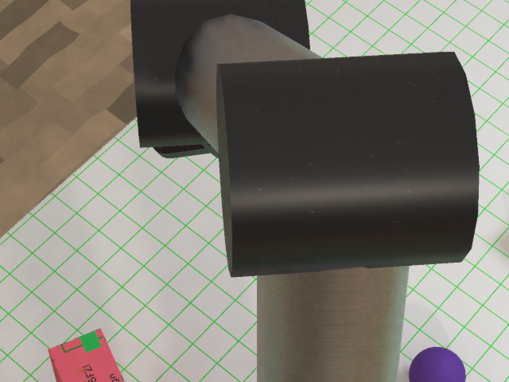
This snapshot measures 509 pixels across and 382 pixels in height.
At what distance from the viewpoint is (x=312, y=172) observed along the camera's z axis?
45.5cm

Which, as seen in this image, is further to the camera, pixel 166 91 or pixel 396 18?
pixel 396 18

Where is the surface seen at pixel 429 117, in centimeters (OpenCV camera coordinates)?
(6.5, -2.7, 46.0)

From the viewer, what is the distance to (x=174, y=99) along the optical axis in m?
0.65

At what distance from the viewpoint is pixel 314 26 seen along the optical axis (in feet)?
3.78

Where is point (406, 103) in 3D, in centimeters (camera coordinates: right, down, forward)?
(5.6, -3.2, 46.3)

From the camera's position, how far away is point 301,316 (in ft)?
1.69

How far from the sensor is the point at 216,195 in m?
1.05

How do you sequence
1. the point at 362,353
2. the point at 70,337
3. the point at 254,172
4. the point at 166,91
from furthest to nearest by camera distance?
the point at 70,337 → the point at 166,91 → the point at 362,353 → the point at 254,172

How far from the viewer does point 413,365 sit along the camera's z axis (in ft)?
3.08

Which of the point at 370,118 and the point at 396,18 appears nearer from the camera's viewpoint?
the point at 370,118

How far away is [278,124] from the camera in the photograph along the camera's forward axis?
1.498 feet

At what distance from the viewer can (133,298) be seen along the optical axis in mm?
997

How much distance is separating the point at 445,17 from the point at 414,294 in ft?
0.96

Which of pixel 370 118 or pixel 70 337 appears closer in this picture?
pixel 370 118

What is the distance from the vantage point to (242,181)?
17.85 inches

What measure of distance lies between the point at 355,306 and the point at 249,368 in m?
0.47

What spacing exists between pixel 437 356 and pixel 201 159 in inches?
10.77

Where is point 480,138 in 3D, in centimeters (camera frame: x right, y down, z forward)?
(19.7, -4.6, 108.9)

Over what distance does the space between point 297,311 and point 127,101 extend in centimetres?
163.3

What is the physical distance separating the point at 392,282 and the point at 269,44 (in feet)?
0.43

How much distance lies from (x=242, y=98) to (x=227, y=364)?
533mm

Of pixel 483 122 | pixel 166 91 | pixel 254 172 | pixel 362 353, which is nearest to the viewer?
pixel 254 172
